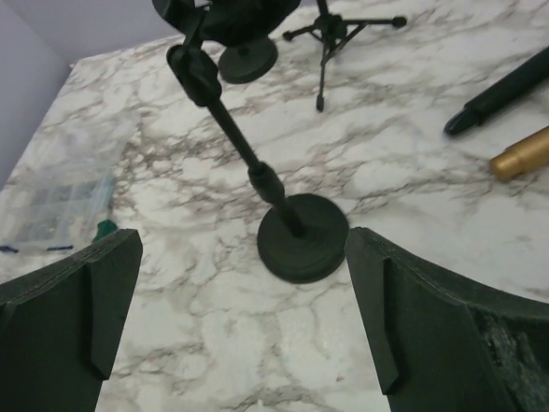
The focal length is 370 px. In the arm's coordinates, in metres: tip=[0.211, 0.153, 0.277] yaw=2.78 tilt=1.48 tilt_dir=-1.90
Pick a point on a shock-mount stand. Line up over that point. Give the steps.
Shock-mount stand: at (303, 230)
Spot straight below the gripper: (346, 354)
Gap right in the picture ≈ -0.027 m
Gap up in the picture ≈ 0.130 m
Picture right, in the arm's axes = (cos(yaw), sin(yaw)) = (cos(2.78), sin(2.78)) = (-0.935, 0.354)
Picture up, in the arm's axes = (-sin(yaw), cos(yaw)) = (-0.354, -0.935)
Move = gap right × picture right + gap up × picture up = -0.027 × (-0.935, 0.354) + 0.130 × (-0.354, -0.935) = (-0.021, -0.131) m
Target = tip + move = (0.211, 0.153) + (-0.021, -0.131) = (0.190, 0.022) m
Length of the move = √((-0.021)² + (-0.131)²) = 0.133 m
Lined up before moving (within 0.02 m)? 0.133 ≥ 0.02, so no
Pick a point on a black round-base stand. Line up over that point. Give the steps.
Black round-base stand: at (307, 258)
Spot straight below the gripper: (346, 354)
Gap right in the picture ≈ -0.026 m
Gap up in the picture ≈ 0.098 m
Picture right, in the arm's axes = (cos(yaw), sin(yaw)) = (cos(2.78), sin(2.78)) = (-0.935, 0.354)
Picture up, in the arm's axes = (-sin(yaw), cos(yaw)) = (-0.354, -0.935)
Move = gap right × picture right + gap up × picture up = -0.026 × (-0.935, 0.354) + 0.098 × (-0.354, -0.935) = (-0.010, -0.101) m
Target = tip + move = (0.211, 0.153) + (-0.010, -0.101) = (0.201, 0.052) m
Length of the move = √((-0.010)² + (-0.101)²) = 0.101 m
Lined up before moving (within 0.02 m)? 0.101 ≥ 0.02, so no
